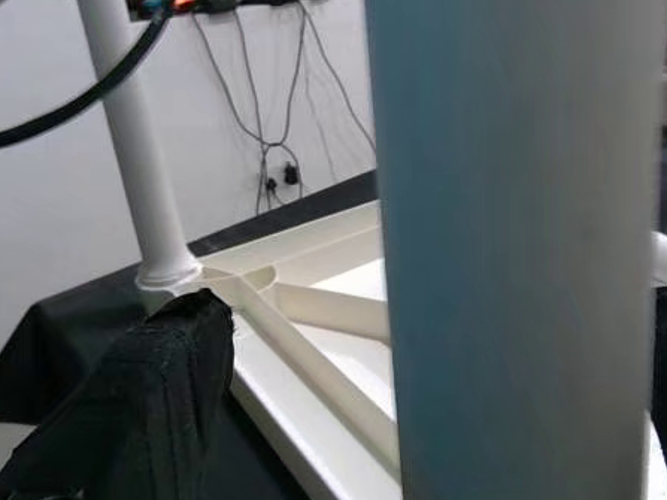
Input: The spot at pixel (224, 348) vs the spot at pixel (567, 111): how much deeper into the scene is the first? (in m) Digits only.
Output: 0.033
